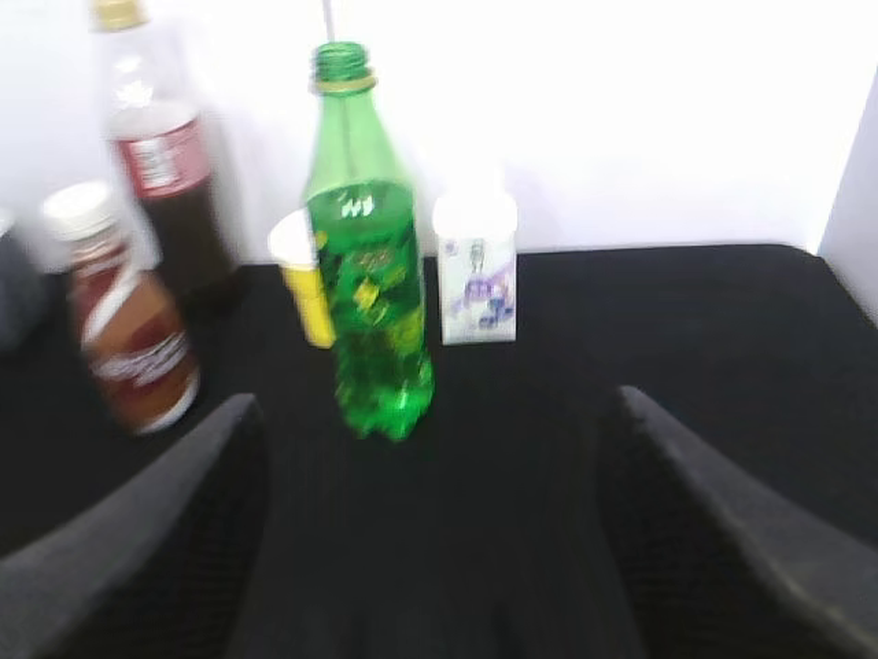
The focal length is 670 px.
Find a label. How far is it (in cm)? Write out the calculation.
Pixel: (169, 164)
Edge pixels: (127, 172), (204, 152)
Size in pixels = √((204 − 127)² + (172 − 152)²) = 80 px
True size ≈ 5.4 cm
Depth = focal length × true size ÷ size in pixels = 670 × 5.4 ÷ 80 = 45.2 cm
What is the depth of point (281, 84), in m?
0.515
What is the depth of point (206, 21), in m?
0.487
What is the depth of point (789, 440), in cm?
38.9
